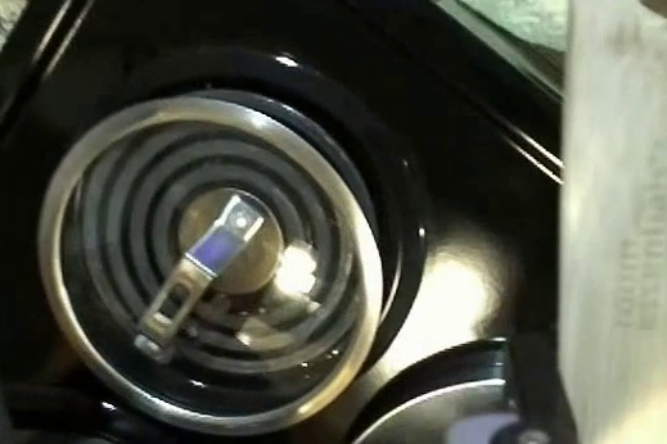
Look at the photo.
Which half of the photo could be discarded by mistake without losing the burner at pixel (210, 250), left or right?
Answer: right
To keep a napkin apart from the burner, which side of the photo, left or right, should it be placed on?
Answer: right
